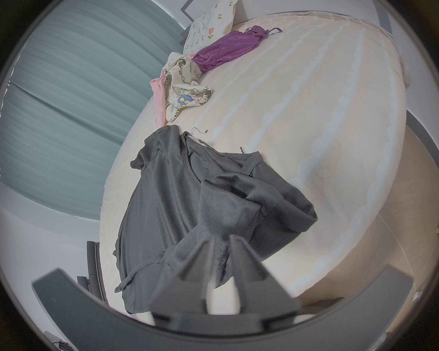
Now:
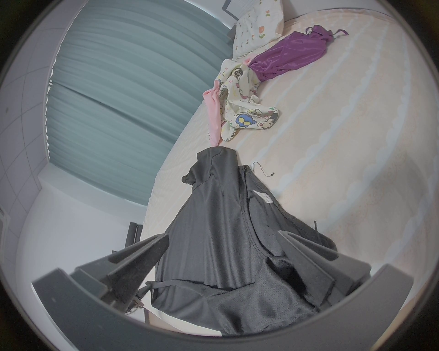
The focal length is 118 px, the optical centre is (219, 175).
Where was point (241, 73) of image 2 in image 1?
[184, 63]
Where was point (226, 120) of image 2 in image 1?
[170, 103]
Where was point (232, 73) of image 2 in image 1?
[177, 63]
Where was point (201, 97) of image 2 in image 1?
[149, 95]
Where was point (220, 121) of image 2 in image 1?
[164, 104]
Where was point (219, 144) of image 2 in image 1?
[164, 125]
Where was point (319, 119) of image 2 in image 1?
[241, 88]
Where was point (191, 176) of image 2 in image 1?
[140, 160]
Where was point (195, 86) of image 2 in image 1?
[145, 85]
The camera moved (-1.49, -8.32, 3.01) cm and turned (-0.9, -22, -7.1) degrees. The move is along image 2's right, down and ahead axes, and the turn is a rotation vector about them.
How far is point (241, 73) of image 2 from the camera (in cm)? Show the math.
In image 1: (184, 63)
Lens distortion: too large to triangulate
Depth ≈ 24.2 cm
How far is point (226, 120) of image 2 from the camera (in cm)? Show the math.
In image 1: (170, 103)
Lens distortion: too large to triangulate
Depth ≈ 30.6 cm
